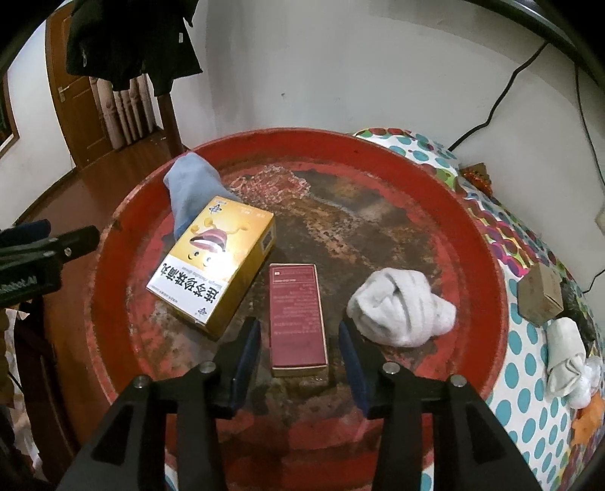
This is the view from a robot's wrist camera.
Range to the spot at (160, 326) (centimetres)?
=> 13.8 centimetres
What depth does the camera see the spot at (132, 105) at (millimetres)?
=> 1438 millimetres
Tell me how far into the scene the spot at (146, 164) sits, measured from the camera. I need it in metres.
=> 1.442 metres
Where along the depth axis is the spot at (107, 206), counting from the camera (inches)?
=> 45.7 inches
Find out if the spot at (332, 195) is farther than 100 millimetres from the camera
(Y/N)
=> Y
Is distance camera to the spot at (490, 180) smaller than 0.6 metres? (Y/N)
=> Y
